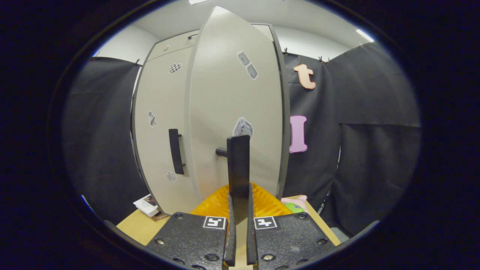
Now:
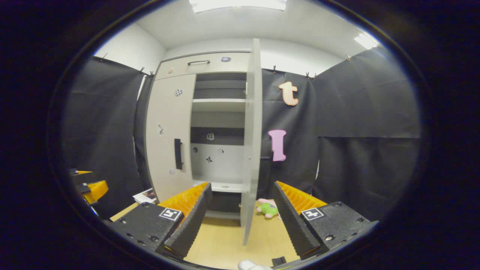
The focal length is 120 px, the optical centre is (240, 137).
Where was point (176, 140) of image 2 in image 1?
[171, 131]
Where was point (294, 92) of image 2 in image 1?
[310, 75]
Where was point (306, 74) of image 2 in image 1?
[319, 58]
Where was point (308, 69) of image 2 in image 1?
[321, 54]
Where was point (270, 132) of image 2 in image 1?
[290, 119]
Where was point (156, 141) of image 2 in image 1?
[148, 135]
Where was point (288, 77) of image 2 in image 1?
[301, 60]
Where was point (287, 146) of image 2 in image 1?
[308, 135]
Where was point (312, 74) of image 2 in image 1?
[326, 58]
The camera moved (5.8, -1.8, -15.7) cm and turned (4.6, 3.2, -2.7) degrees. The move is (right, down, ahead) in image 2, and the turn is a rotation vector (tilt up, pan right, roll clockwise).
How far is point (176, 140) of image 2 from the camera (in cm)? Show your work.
Match in image 1: (171, 131)
Lens distortion: too large to triangulate
Depth ≈ 43.0 cm
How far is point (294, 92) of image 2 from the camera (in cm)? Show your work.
Match in image 1: (310, 75)
Lens distortion: too large to triangulate
Depth ≈ 99.3 cm
